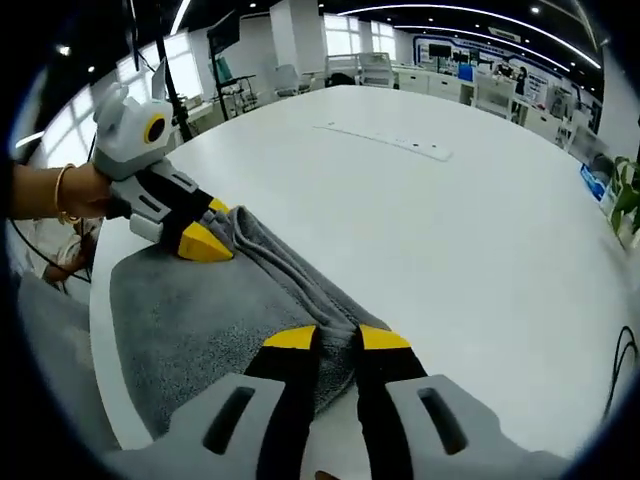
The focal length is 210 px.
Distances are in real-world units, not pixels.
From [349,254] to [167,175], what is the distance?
20.3cm

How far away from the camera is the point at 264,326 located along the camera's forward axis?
0.122 meters

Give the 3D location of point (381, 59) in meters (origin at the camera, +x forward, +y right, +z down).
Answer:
(1.972, 0.646, -2.234)

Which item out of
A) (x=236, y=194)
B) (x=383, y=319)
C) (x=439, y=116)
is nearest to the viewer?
(x=383, y=319)

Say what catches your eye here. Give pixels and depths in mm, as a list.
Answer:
- thin strip (390, 142): 331 mm
- towel (190, 310): 128 mm

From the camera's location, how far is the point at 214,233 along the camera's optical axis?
178 millimetres

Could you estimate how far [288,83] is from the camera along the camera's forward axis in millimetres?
2747

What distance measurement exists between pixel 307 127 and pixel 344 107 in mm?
191

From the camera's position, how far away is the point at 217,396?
4.5 cm

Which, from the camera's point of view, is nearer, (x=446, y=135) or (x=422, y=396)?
(x=422, y=396)

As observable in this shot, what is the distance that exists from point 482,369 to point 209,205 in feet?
0.911

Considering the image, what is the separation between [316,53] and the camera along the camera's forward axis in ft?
10.307

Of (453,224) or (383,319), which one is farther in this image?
(453,224)

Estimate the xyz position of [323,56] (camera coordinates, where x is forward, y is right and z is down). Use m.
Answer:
(3.292, -0.157, -3.727)

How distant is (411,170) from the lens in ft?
0.864

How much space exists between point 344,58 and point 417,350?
315.8 cm

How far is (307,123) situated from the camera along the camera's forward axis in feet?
1.473

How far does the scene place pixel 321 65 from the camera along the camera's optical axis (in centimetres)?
338.7
